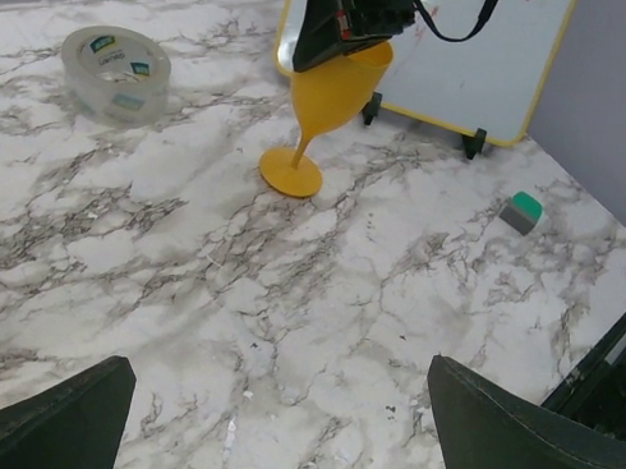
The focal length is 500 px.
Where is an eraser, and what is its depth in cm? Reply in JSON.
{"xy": [520, 212], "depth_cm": 63.7}
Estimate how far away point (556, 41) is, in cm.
64.1
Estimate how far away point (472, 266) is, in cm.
58.9
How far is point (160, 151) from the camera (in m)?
0.533
